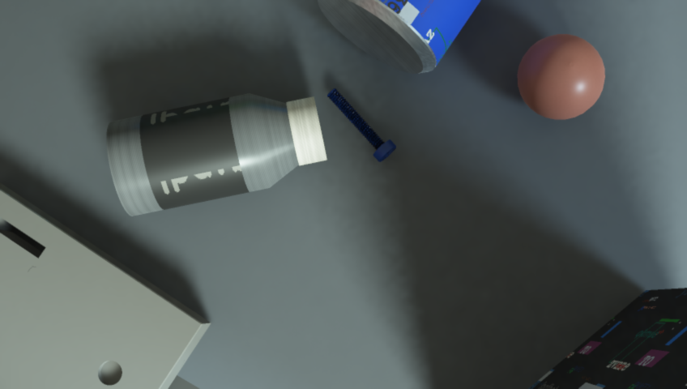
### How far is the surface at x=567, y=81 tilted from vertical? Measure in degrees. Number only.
67

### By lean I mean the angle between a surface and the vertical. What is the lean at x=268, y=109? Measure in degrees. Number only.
49

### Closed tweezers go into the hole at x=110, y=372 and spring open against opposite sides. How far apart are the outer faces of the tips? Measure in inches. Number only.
0.4

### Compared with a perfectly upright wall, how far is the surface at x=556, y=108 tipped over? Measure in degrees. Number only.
26

